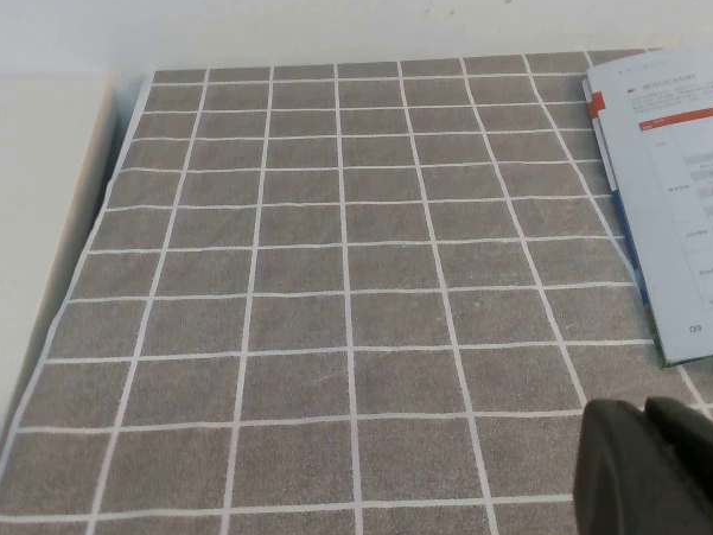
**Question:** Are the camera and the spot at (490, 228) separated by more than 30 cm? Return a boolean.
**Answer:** true

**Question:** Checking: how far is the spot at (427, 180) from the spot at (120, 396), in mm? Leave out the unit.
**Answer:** 242

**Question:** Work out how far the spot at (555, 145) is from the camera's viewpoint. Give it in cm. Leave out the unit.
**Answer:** 51.0

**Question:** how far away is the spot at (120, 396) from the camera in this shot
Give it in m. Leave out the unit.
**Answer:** 0.330

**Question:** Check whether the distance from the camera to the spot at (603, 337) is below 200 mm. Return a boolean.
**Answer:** false

